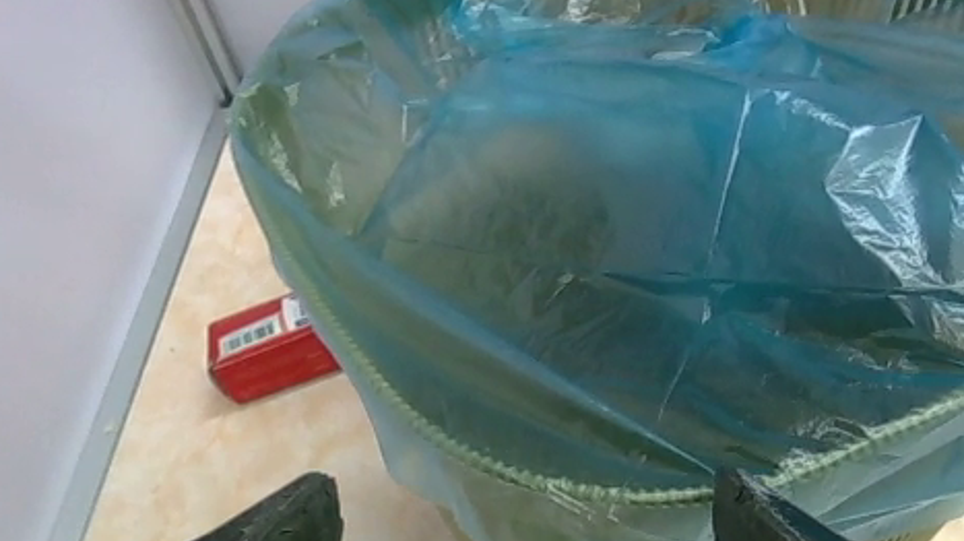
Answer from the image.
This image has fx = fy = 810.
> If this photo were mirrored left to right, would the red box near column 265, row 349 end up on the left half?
No
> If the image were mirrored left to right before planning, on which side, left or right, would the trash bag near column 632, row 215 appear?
Left
